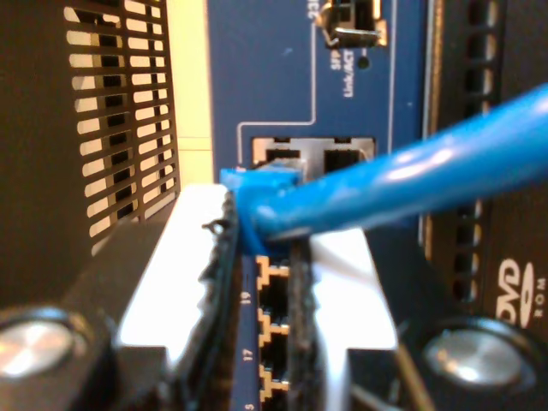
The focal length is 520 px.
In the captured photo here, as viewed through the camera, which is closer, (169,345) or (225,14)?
(169,345)

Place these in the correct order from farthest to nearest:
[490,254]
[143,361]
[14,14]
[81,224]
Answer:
[81,224] → [14,14] → [490,254] → [143,361]

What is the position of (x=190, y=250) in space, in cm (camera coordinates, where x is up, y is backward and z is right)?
(-0.7, -8.4, -1.4)

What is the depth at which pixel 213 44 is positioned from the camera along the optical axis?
0.108 m

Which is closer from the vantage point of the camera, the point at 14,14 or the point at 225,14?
the point at 225,14

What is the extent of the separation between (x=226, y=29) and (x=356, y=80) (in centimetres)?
2.9

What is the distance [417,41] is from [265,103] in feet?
0.108

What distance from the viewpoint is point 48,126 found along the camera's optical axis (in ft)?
1.018

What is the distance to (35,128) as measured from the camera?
29.9 centimetres

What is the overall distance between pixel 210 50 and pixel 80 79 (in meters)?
0.267

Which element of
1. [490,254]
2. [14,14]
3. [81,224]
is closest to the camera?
[490,254]

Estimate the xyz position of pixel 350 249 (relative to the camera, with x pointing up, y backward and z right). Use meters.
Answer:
(-0.008, -0.085, 0.011)

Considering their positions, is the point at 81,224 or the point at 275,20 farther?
the point at 81,224

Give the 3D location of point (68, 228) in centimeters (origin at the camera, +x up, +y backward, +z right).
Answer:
(-1.6, -33.6, -13.5)

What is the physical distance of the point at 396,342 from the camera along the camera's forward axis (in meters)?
0.063

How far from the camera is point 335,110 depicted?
0.109 metres

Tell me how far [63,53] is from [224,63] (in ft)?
0.834

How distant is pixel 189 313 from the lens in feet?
0.227

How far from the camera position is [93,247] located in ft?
1.201

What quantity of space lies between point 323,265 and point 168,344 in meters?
0.028

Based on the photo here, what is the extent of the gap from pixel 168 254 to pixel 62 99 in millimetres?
278

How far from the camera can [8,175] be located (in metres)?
0.279

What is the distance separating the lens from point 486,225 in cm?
10.0
